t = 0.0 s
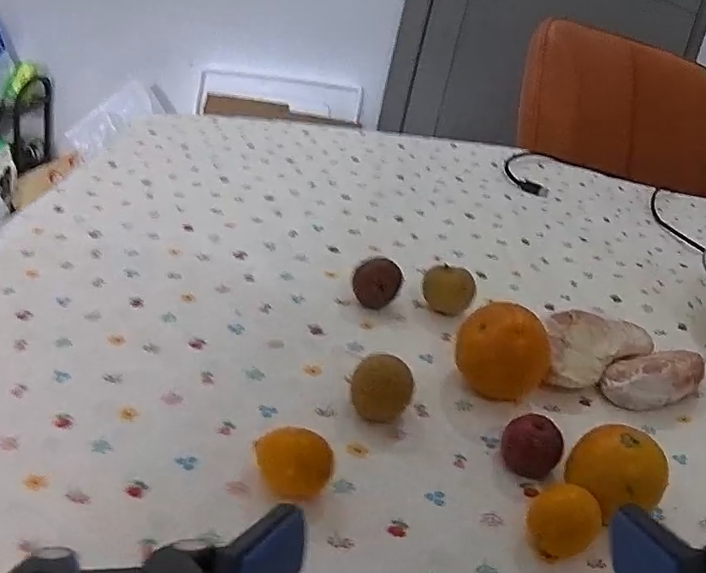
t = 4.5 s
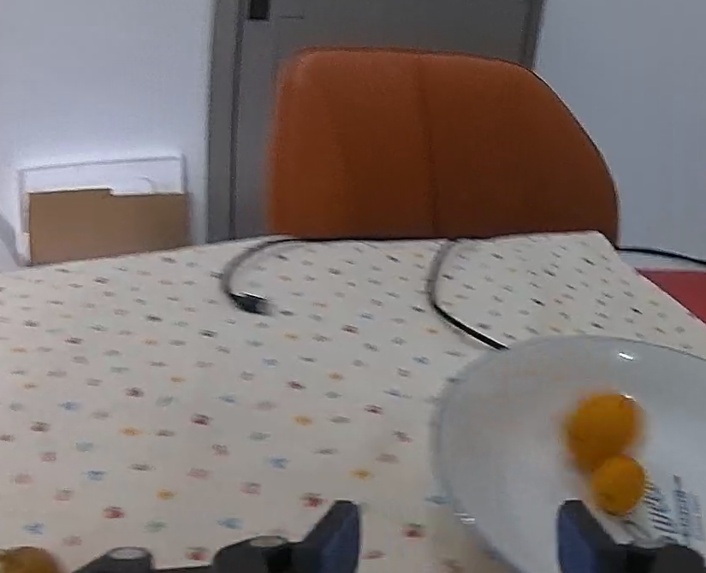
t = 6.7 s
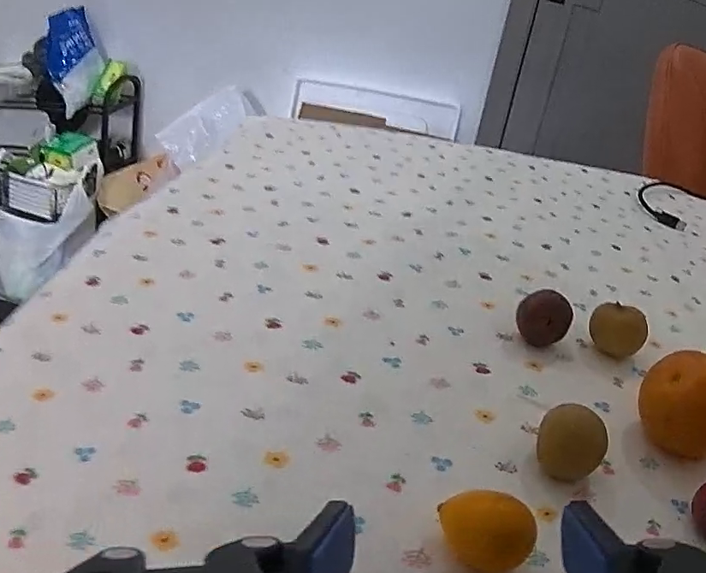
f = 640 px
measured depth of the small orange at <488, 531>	161 millimeters.
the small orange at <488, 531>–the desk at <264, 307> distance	152 millimeters.
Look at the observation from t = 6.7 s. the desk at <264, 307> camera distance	281 millimeters.
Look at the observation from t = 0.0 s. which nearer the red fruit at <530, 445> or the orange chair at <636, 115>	The red fruit.
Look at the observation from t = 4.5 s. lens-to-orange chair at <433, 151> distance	722 millimeters.
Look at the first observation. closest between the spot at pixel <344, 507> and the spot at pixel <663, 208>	The spot at pixel <344, 507>.
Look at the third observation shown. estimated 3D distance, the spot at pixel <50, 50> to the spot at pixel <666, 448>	1787 millimeters.
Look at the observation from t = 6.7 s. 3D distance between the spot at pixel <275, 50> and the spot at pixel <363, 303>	1599 millimeters.
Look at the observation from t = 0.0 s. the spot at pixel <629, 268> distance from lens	420 millimeters.
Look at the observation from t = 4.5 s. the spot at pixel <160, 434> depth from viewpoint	301 millimeters.
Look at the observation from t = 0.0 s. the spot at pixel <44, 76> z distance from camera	1687 millimeters.
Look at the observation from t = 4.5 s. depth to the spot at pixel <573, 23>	1516 millimeters.
